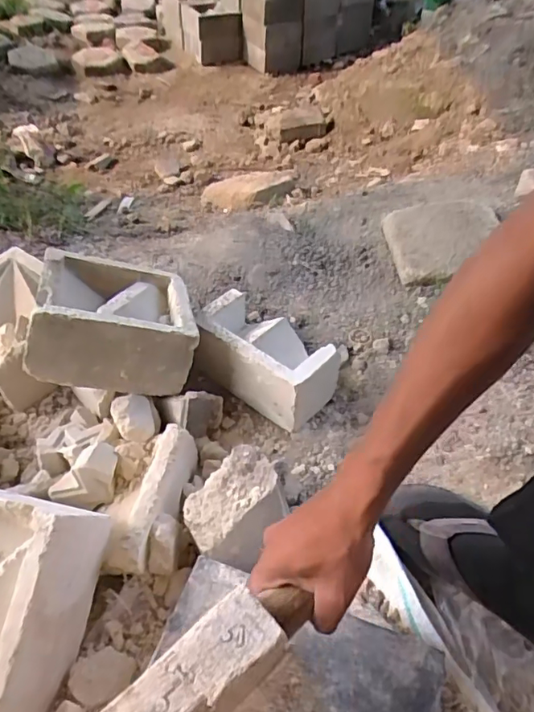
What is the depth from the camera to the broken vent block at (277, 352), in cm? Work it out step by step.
Opposite edges: (197, 313), (331, 399)
Physical size across the view ≈ 23.2 cm
Size in the image = √((331 - 197)² + (399 - 313)²) = 159 px
Focal length ≈ 530 px
Distance from the camera = focal length × physical size / size in the image = 530 × 23.2 / 159 = 77.3 cm
